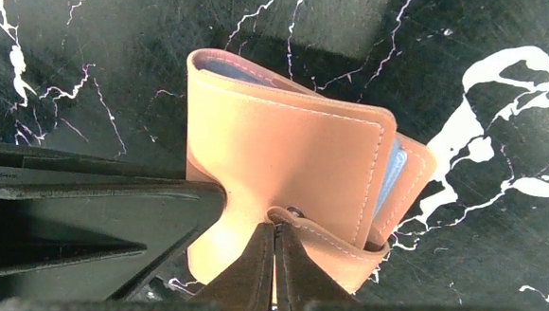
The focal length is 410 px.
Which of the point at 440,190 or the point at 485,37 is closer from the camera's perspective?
the point at 485,37

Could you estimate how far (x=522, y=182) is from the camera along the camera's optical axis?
0.388 ft

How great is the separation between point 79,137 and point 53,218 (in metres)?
0.09

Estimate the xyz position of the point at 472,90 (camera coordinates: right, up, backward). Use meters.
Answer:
(0.054, 0.017, -0.111)

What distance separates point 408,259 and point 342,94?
7.0 centimetres

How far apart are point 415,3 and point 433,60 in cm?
1.6

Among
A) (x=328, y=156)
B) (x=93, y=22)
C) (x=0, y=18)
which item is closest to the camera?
(x=328, y=156)

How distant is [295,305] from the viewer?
0.241ft

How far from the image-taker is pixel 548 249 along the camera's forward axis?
0.13 m

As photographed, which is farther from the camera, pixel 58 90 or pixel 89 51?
pixel 58 90

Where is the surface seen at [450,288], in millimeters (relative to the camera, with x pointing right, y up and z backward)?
(67, -51, -153)

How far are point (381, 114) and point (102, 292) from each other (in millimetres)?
106

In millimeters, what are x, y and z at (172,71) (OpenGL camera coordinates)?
(-37, 30, -152)

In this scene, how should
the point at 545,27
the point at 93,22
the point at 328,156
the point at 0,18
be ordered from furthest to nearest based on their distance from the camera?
the point at 0,18 > the point at 93,22 > the point at 328,156 > the point at 545,27

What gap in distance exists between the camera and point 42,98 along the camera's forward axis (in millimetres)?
195

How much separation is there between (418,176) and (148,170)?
0.329 ft

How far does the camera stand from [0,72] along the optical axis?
0.651 ft

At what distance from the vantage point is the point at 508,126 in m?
0.11

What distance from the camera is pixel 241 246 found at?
16.6 centimetres

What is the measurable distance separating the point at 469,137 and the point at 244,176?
7.5 centimetres

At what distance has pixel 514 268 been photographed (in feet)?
0.45

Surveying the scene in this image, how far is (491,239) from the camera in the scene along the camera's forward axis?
0.13 metres
